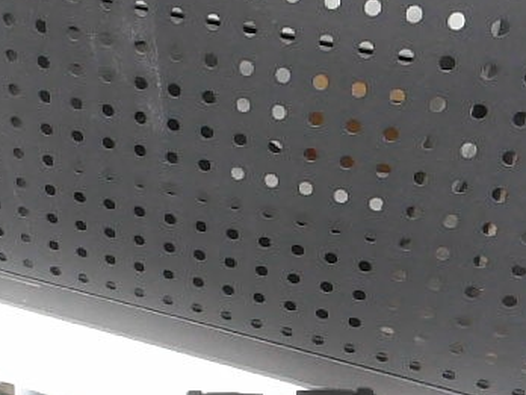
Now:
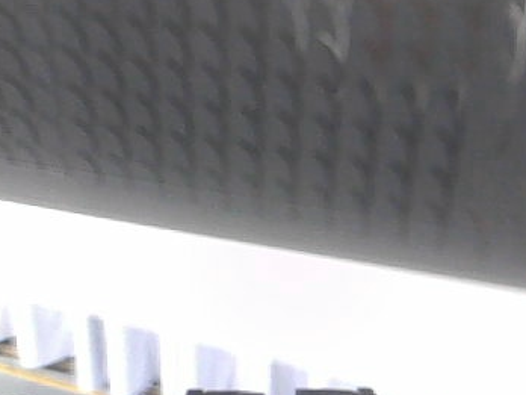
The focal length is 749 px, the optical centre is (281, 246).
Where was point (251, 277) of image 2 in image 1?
[191, 383]
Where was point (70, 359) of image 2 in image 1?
[8, 385]
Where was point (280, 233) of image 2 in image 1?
[219, 346]
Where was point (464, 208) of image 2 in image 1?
[374, 341]
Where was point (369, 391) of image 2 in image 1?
on the gripper
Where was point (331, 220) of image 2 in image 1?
[263, 339]
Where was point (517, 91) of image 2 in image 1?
[419, 257]
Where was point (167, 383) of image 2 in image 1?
out of view
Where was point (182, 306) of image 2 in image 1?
out of view
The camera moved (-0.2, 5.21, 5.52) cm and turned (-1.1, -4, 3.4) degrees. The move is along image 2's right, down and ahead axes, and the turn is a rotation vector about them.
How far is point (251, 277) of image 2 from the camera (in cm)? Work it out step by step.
Match in image 1: (191, 383)
Lens distortion: small
Without the rotation = (191, 383) rotated by (1.1, 4, -3.4) degrees = (252, 371)
Parallax in y = 371 − 277 = 94 px
Pixels from centre = 371 − 246 = 125 px
Depth = (focal length × move down − pixels from centre × move ahead) ÷ parallax = (749 × 5.21 − 125 × 5.52) ÷ 94 = (3902.29 − 690) ÷ 94 = 3212.29 ÷ 94 = 34.2 cm
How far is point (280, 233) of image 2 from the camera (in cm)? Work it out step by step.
Match in image 1: (219, 346)
Lens distortion: small
Without the rotation = (219, 346) rotated by (1.1, 4, -3.4) degrees = (277, 333)
Parallax in y = 333 − 233 = 100 px
Pixels from centre = 333 − 246 = 87 px
Depth = (focal length × move down − pixels from centre × move ahead) ÷ parallax = (749 × 5.21 − 87 × 5.52) ÷ 100 = (3902.29 − 480.24) ÷ 100 = 3422.05 ÷ 100 = 34.2 cm
